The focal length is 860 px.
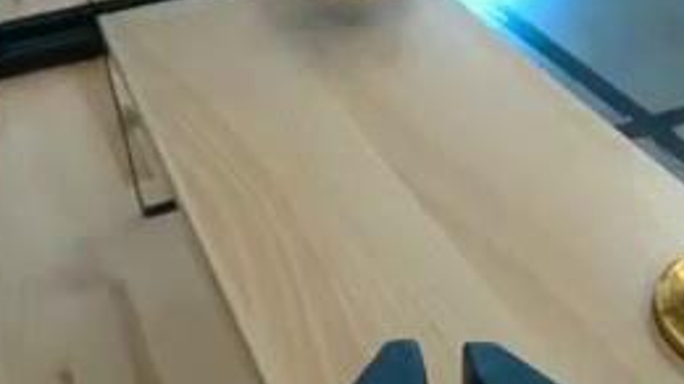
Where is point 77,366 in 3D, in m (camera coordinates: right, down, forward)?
(-0.150, 0.100, 0.489)

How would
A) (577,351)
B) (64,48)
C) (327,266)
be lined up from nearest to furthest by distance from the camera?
(577,351) < (327,266) < (64,48)

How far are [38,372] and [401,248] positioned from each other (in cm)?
26.2

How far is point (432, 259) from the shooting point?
32.7 cm

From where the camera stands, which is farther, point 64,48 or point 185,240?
point 64,48

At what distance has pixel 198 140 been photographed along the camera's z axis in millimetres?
400

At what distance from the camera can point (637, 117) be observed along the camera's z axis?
2167 mm

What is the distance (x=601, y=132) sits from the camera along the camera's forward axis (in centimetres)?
38.7

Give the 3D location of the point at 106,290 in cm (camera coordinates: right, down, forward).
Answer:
(-14.6, 6.2, 53.9)

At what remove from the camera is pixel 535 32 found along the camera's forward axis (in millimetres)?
2566

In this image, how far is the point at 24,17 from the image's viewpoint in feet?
2.678

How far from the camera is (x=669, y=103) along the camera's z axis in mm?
2216

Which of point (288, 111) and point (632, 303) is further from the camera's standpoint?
point (288, 111)

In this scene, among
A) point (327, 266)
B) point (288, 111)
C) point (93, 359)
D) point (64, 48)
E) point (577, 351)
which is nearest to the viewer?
point (577, 351)

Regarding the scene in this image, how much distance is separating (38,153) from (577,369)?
19.86 inches

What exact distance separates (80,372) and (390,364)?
42.6 cm

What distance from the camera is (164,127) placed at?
0.412m

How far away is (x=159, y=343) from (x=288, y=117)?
17.2cm

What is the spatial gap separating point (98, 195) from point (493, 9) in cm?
226.8

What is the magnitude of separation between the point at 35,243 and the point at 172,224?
9.1 centimetres

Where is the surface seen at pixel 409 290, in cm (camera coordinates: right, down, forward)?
(2.5, 3.6, 31.2)

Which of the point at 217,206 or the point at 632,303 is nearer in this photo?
the point at 632,303

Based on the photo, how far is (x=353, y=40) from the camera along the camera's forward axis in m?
0.469
